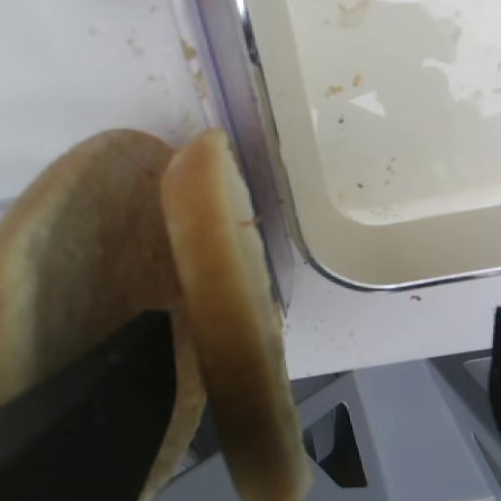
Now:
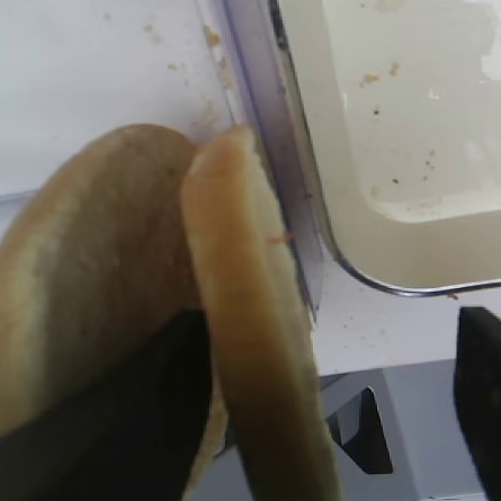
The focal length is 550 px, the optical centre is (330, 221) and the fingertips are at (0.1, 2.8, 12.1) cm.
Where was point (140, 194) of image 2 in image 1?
[122, 192]
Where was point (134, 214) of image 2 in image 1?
[116, 210]
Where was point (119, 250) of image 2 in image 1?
[103, 242]
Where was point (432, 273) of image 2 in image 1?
[395, 270]
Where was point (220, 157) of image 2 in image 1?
[195, 153]
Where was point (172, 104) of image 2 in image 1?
[151, 113]
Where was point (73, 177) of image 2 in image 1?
[62, 172]
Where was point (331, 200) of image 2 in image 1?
[300, 204]
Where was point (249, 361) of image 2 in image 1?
[221, 328]
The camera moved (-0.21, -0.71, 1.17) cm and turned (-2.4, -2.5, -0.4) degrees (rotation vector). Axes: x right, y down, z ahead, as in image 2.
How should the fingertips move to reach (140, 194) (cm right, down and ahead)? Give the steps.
Match in image 1: (122, 192)
Lens distortion: small
Without the rotation = (122, 192) rotated by (2.4, 2.5, 0.4) degrees = (149, 168)
Shift in y = 168 - 194 = -26 px
Pixels from centre = 168 - 221 = -53 px
Depth = (focal length * move down - pixels from centre * move ahead) / shift = (550 * (-0.71) - (-53) * 1.17) / (-26) = (-390.5 - (-62.01)) / (-26) = -328.49 / (-26) = 12.6 cm
Right of the camera = (x - centre x) * depth / focal length = (140 - 330) * 12.6 / 550 = -4.4 cm
Down from the camera = (y - centre y) * depth / focal length = (194 - 221) * 12.6 / 550 = -0.6 cm
From the fingertips = (right, down, depth) - fingertips = (-4.4, -0.6, 12.6) - (0.1, 2.8, 12.1) = (-4.5, -3.4, 0.5) cm
Between the fingers? no
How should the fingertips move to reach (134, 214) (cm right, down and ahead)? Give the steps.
Match in image 1: (116, 210)
Lens distortion: small
Without the rotation = (116, 210) rotated by (2.4, 2.5, 0.4) degrees = (143, 186)
Shift in y = 186 - 214 = -28 px
Pixels from centre = 186 - 221 = -35 px
Depth = (focal length * move down - pixels from centre * move ahead) / shift = (550 * (-0.71) - (-35) * 1.17) / (-28) = (-390.5 - (-40.95)) / (-28) = -349.55 / (-28) = 12.5 cm
Right of the camera = (x - centre x) * depth / focal length = (134 - 330) * 12.5 / 550 = -4.5 cm
Down from the camera = (y - centre y) * depth / focal length = (214 - 221) * 12.5 / 550 = -0.2 cm
From the fingertips = (right, down, depth) - fingertips = (-4.5, -0.2, 12.5) - (0.1, 2.8, 12.1) = (-4.6, -3.0, 0.4) cm
Between the fingers? no
